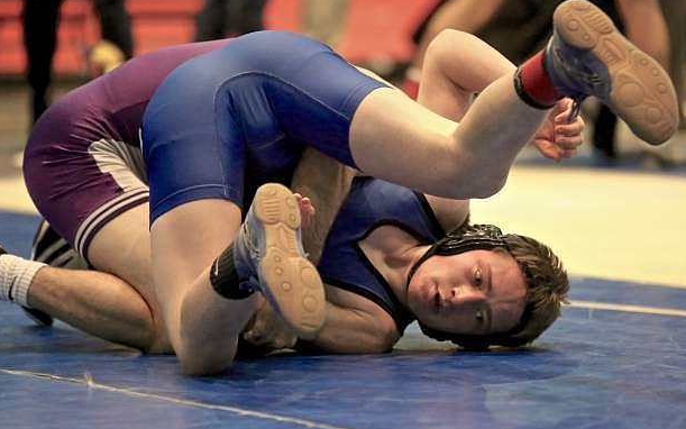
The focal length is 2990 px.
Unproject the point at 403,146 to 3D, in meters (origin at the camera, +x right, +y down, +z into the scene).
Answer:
(0.11, -0.12, 5.48)

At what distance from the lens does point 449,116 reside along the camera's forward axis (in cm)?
641

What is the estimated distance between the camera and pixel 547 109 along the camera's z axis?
5140 mm

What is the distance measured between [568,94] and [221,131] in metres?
1.04

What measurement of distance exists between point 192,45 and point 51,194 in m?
0.49

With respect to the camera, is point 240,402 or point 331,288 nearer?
point 240,402

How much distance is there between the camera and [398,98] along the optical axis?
561 centimetres

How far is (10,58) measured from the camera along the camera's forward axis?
2286 cm

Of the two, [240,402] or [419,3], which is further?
[419,3]

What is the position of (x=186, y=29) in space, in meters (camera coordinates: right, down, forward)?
(-1.21, -1.43, 23.13)

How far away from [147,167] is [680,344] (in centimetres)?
119

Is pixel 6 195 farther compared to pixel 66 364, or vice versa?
pixel 6 195

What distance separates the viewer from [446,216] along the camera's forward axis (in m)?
6.45

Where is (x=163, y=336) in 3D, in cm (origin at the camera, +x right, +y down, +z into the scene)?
(-37, 25, 618)

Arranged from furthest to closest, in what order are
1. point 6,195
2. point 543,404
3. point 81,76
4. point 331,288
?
point 81,76
point 6,195
point 331,288
point 543,404

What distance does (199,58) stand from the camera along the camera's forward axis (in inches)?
246

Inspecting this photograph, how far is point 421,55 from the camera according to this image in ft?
37.4

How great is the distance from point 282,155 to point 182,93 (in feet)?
0.78

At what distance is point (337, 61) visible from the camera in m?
5.97

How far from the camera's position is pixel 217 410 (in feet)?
16.6

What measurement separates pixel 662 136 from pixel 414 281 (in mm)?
1223

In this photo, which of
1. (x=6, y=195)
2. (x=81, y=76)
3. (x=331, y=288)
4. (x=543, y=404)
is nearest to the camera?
(x=543, y=404)

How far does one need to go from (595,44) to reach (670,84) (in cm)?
17
